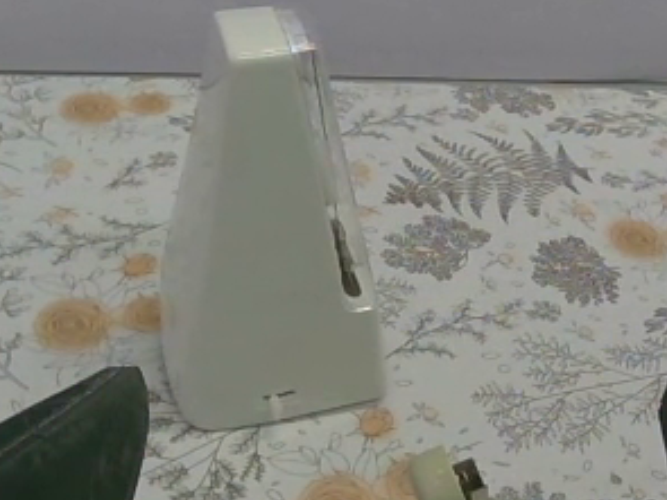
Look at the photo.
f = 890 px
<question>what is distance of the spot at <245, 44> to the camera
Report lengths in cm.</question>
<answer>Somewhere near 34.3 cm.</answer>
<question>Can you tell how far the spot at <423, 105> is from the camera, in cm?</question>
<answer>Roughly 67.5 cm.</answer>
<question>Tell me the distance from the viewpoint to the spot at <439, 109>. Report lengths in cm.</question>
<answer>67.1 cm, roughly.</answer>
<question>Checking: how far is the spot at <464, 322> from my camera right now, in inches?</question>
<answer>20.3 in, roughly.</answer>
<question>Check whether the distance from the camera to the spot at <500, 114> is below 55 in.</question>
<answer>yes</answer>
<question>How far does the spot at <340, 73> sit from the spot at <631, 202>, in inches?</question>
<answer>roughly 10.1 in</answer>
